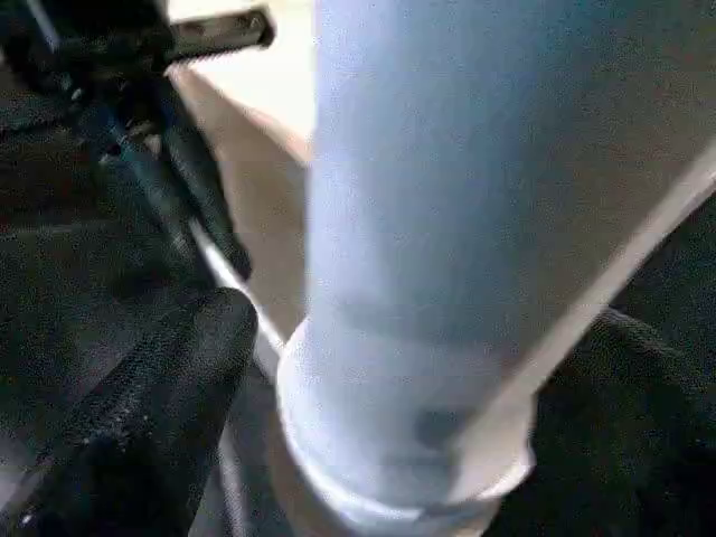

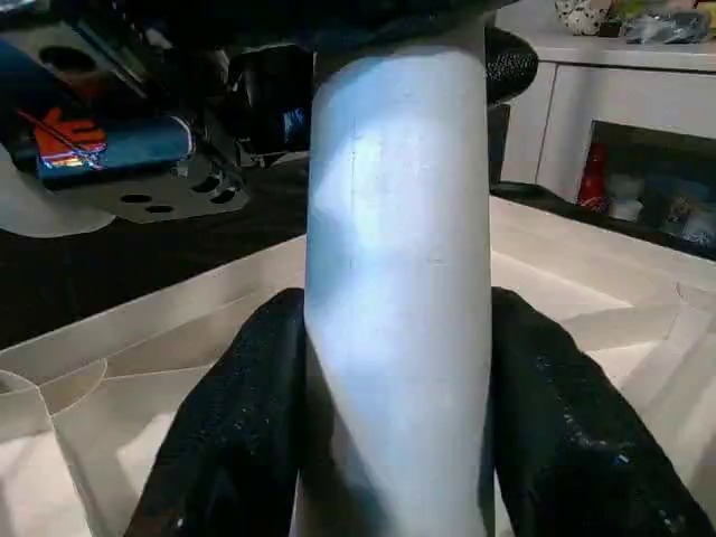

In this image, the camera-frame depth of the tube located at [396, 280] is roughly 8 cm.
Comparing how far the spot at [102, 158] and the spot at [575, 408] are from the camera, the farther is the spot at [102, 158].
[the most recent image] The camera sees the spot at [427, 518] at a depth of 8 cm.
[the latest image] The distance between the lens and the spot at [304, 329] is 9 cm.
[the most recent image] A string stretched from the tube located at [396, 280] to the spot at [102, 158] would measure 7 cm.
